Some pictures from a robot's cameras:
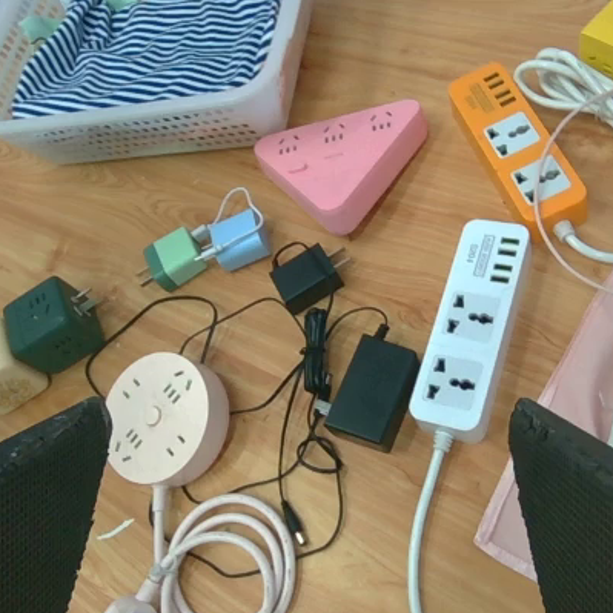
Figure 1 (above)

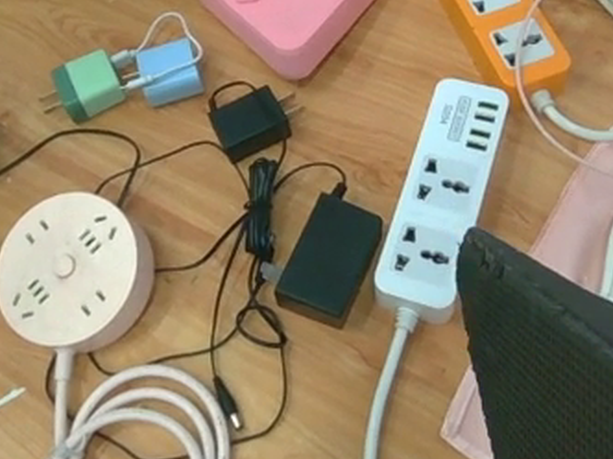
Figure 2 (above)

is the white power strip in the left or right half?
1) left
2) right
2
